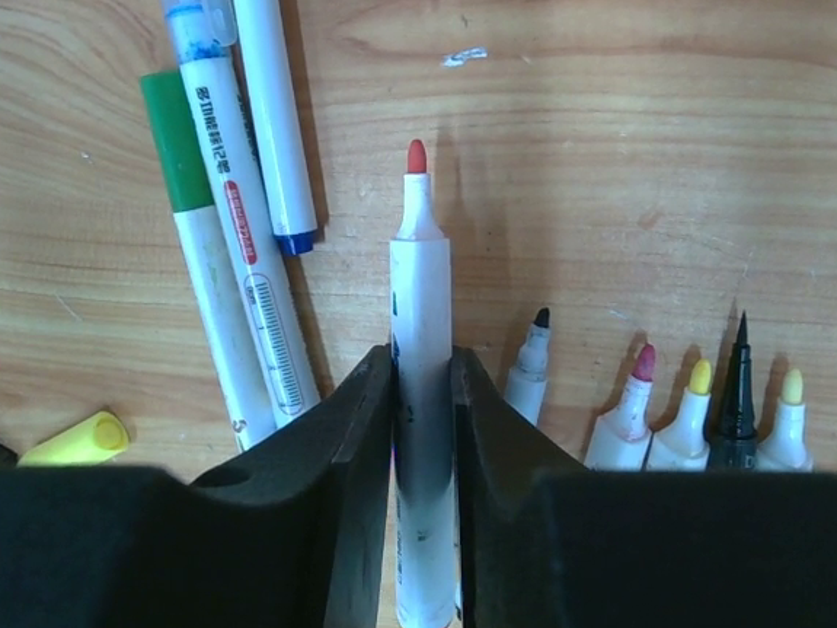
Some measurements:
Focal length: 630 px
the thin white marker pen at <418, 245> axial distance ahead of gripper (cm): 0.6
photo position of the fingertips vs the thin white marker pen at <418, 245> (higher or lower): lower
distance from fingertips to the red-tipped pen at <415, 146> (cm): 5.2
